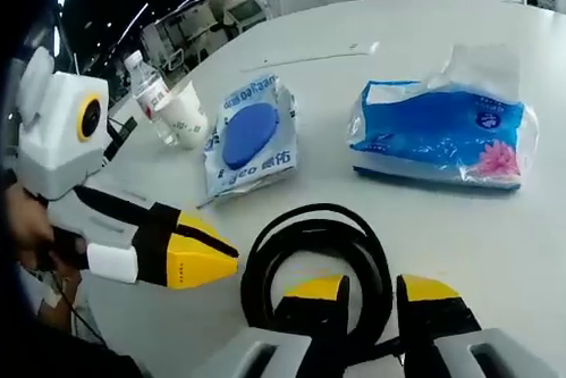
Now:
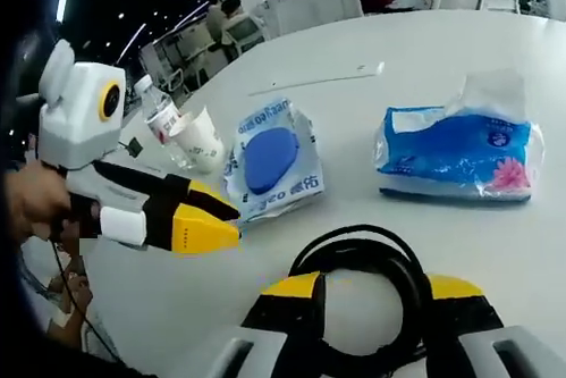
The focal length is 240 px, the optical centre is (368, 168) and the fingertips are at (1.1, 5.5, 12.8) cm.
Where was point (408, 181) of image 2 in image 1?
[384, 160]
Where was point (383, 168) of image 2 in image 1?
[358, 145]
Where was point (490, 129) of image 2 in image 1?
[479, 109]
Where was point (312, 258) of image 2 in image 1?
[274, 238]
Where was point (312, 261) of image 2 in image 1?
[273, 242]
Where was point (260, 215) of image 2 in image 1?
[230, 190]
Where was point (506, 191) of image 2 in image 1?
[493, 177]
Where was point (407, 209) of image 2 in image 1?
[382, 190]
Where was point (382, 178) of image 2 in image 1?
[357, 156]
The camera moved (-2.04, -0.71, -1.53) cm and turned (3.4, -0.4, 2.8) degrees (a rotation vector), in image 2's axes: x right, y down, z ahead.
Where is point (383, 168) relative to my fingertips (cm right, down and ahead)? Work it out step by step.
Same point in image 1: (358, 145)
Lens distortion: small
With the camera's turn undone = (358, 145) rotated by (-3.4, 0.4, -2.8) degrees = (359, 160)
Shift in x = 359 − 383 = -24 px
Pixels from centre = 359 − 368 = -9 px
Depth = (focal length × move right − pixels from centre × move ahead) ÷ shift = (240 × (-2.04) − (-9) × (-1.53)) ÷ (-24) = (-489.6 − 13.77) ÷ (-24) = -503.37 ÷ (-24) = 21.0 cm
Right of the camera = (x − centre x) × depth ÷ focal length = (383 − 368) × 21.0 ÷ 240 = 1.3 cm
Down from the camera = (y − centre y) × depth ÷ focal length = (168 − 168) × 21.0 ÷ 240 = 0.0 cm
From the fingertips = (right, down, depth) − fingertips = (1.3, 0.0, 21.0) − (1.1, 5.5, 12.8) = (0.2, -5.5, 8.2) cm
If I closed now, would that point be between the fingertips? no
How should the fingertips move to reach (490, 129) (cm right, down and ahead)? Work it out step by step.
Same point in image 1: (479, 109)
Lens distortion: too large to triangulate
Depth ≈ 19.2 cm
Right of the camera ≈ 10.8 cm
Down from the camera ≈ -3.4 cm
From the fingertips = (right, down, depth) − fingertips = (10.8, -3.4, 19.2) − (1.1, 5.5, 12.8) = (9.7, -8.9, 6.4) cm
If I closed now, would that point be between the fingertips? no
